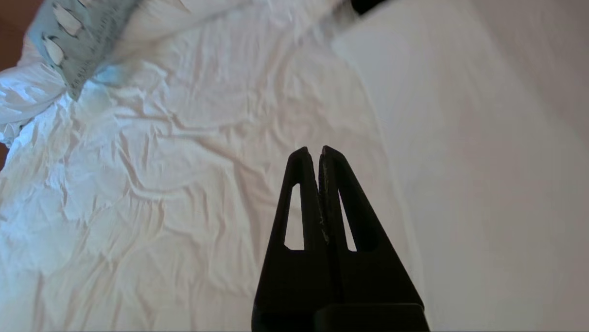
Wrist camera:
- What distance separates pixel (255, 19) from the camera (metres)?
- Close to 0.925 m.
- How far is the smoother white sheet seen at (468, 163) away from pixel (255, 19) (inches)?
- About 30.8 in, straight-line.
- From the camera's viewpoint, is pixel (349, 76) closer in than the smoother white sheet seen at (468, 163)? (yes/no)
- No.
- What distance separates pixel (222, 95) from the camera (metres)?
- The depth is 0.862 m.
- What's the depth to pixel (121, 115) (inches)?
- Estimated at 41.5 in.
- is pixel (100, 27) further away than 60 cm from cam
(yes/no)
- Yes.
